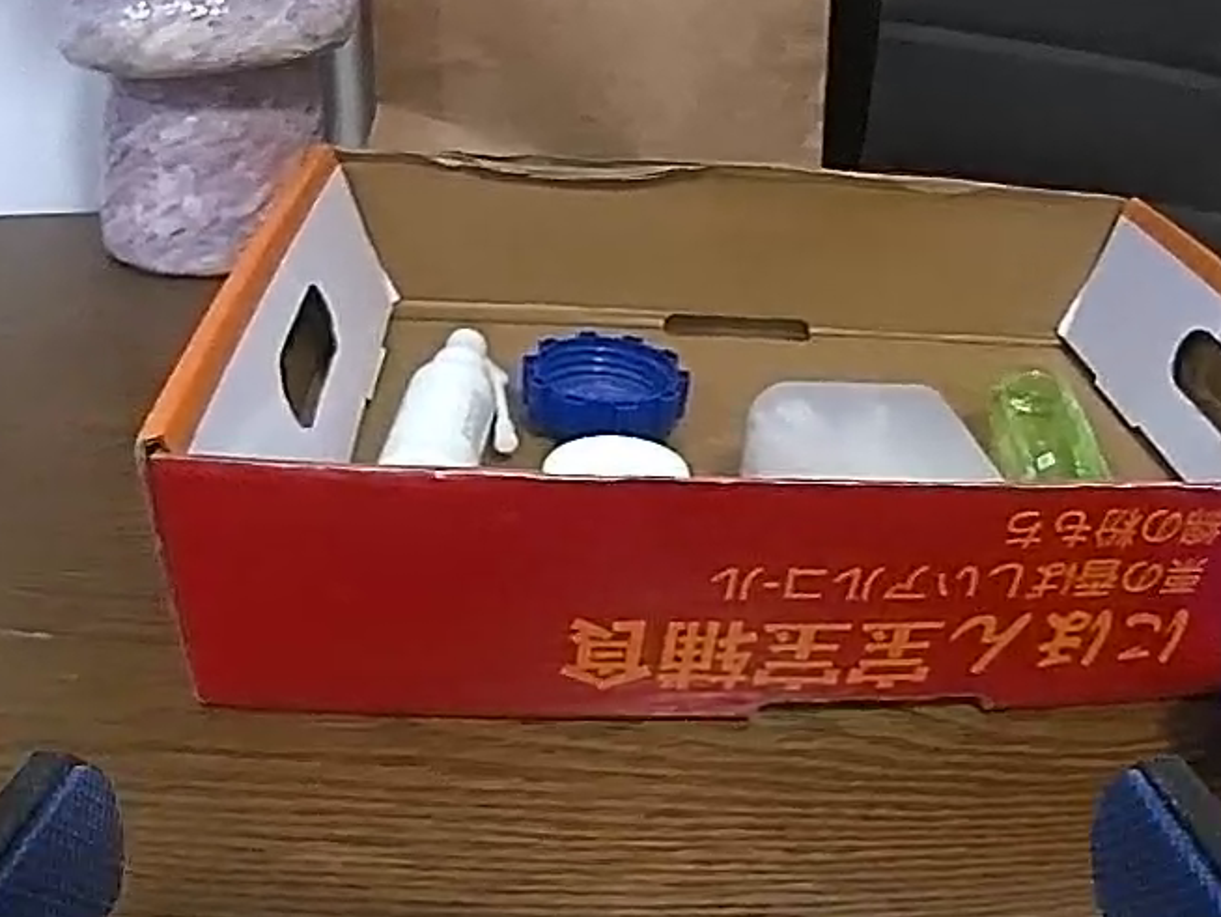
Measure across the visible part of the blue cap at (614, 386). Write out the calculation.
Real span ≈ 5.3 cm
Edge pixels: (519, 386), (687, 386)
Span in the image = 687 - 519 = 168 px
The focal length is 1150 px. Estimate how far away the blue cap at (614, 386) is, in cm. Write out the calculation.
Depth = focal length × real span / span in the image = 1150 × 5.3 / 168 = 36.3 cm
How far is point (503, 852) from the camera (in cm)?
22.4
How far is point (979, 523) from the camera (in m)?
0.232
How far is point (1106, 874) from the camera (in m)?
0.102
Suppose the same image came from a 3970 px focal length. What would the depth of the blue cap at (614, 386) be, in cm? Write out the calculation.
Depth = focal length × real span / span in the image = 3970 × 5.3 / 168 = 125.2 cm
